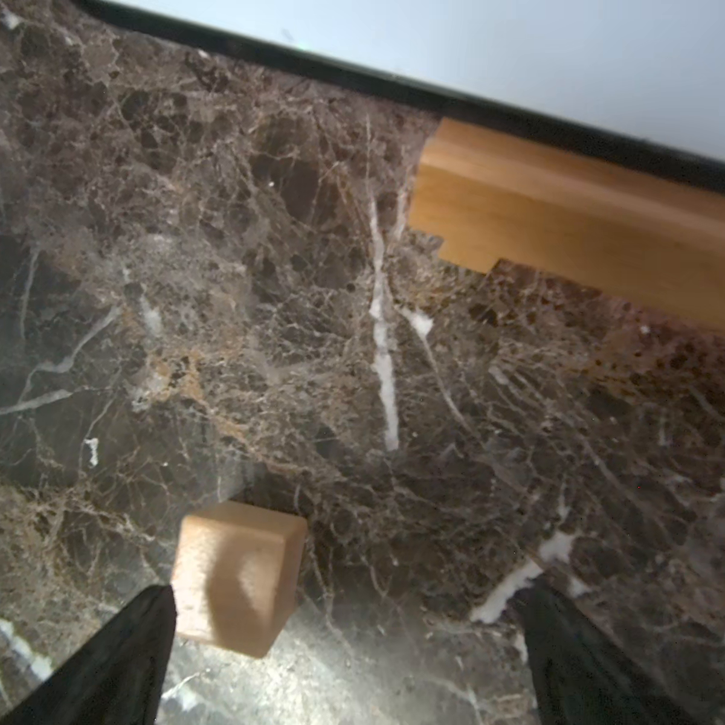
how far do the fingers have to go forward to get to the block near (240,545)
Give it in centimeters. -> 1.6 centimeters
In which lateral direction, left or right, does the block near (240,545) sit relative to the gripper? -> left
